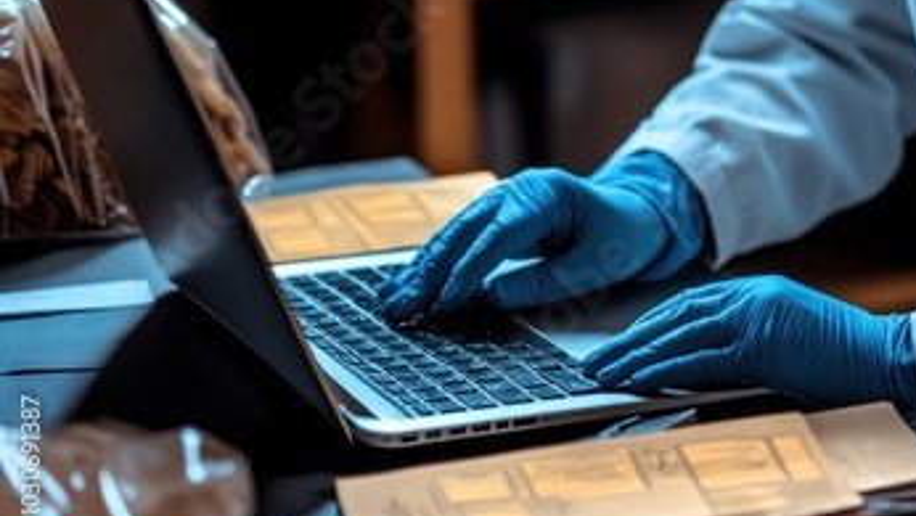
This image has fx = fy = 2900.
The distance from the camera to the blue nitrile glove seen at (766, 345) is 161.9 cm.
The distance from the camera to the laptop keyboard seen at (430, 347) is 169.4 cm.
